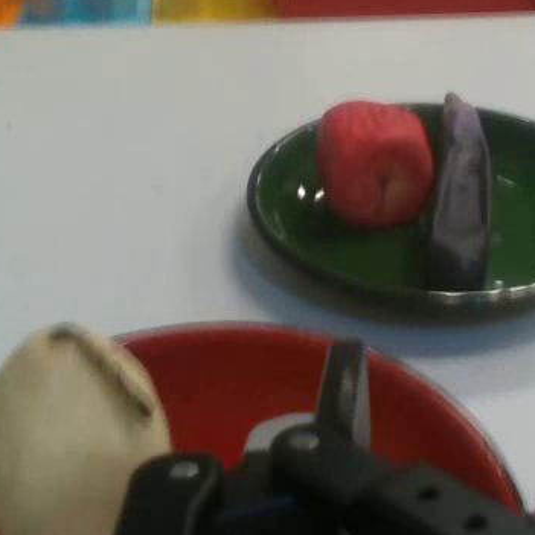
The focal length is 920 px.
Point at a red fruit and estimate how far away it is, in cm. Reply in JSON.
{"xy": [375, 168], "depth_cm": 52.8}
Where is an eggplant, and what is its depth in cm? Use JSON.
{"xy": [458, 229], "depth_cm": 49.0}
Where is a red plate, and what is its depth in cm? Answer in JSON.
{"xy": [227, 378], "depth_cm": 41.4}
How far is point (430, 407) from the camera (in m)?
0.386
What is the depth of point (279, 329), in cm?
42.0
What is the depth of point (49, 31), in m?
0.804
